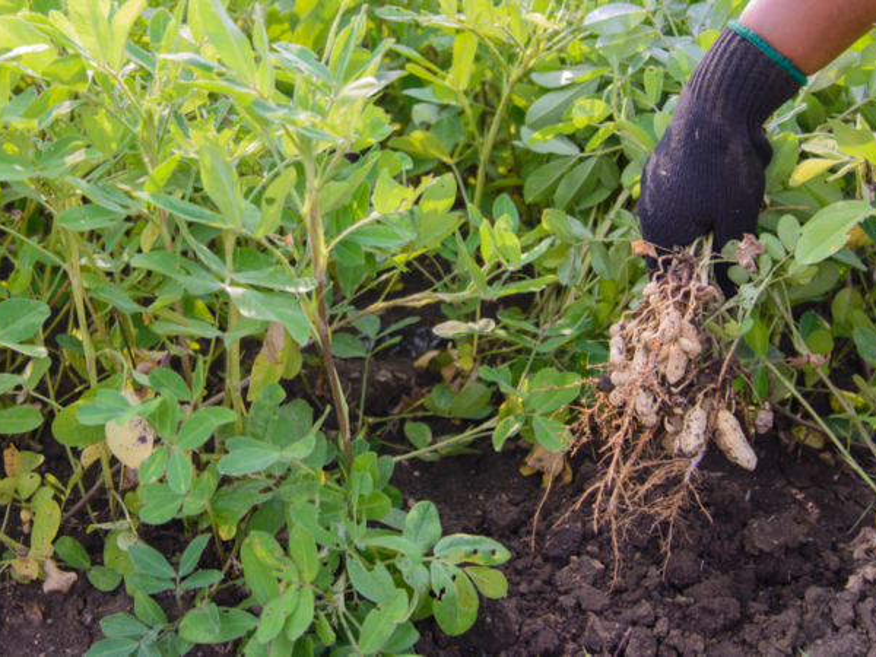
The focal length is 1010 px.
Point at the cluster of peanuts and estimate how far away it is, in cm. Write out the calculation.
Position in the image: (669, 365)
Opposite edges: (629, 320), (748, 469)
Apparent size = √((748 - 629)² + (469 - 320)²) = 191 px
Real size ≈ 13.1 cm
Distance = focal length × real size / apparent size = 1010 × 13.1 / 191 = 69.3 cm
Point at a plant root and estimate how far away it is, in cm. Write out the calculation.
Position in the image: (660, 406)
Opposite edges: (613, 578), (692, 248)
Apparent size = √((692 - 613)² + (578 - 248)²) = 339 px
Real size ≈ 24.0 cm
Distance = focal length × real size / apparent size = 1010 × 24.0 / 339 = 71.5 cm
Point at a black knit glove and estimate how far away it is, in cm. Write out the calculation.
Position in the image: (717, 148)
Opposite edges: (653, 267), (758, 37)
Apparent size = √((758 - 653)² + (267 - 37)²) = 253 px
Real size ≈ 18.6 cm
Distance = focal length × real size / apparent size = 1010 × 18.6 / 253 = 74.3 cm
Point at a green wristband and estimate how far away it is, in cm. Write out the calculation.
Position in the image: (770, 51)
Opposite edges: (730, 19), (808, 82)
Apparent size = √((808 - 730)² + (82 - 19)²) = 100 px
Real size ≈ 7.1 cm
Distance = focal length × real size / apparent size = 1010 × 7.1 / 100 = 71.7 cm
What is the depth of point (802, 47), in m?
0.707
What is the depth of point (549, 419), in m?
0.726
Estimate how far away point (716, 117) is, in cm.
73.9
